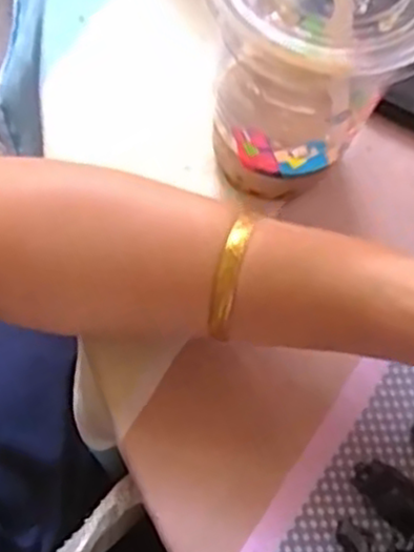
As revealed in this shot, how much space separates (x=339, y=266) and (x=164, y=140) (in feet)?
0.736

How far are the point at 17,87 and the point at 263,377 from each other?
1.079 ft

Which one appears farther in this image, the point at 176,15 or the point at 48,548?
the point at 48,548

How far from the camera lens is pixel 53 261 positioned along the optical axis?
0.306 meters

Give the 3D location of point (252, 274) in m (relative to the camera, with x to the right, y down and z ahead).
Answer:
(0.017, 0.000, 0.291)

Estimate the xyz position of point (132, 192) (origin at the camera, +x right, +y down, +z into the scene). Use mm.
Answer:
(-31, -34, 309)

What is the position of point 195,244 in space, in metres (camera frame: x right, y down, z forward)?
(-0.005, -0.012, 0.305)

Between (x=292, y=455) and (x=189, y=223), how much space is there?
118mm

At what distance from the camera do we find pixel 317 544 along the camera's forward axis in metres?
0.322

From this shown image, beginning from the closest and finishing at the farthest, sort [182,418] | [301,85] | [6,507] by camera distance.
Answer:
[301,85] < [182,418] < [6,507]

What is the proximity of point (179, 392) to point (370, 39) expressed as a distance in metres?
0.162

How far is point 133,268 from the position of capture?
30.5cm

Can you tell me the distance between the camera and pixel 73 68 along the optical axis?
41.5 centimetres

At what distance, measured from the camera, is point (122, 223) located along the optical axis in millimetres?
304

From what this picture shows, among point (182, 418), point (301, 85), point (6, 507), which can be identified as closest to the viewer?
point (301, 85)

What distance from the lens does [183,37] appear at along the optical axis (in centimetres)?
46.8

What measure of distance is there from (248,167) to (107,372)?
0.116m

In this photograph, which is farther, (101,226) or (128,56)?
(128,56)

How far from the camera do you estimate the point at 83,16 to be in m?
0.419

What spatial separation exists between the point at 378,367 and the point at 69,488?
0.311 meters

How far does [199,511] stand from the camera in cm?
32.2

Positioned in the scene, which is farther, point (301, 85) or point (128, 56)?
point (128, 56)

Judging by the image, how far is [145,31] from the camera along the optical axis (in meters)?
0.448
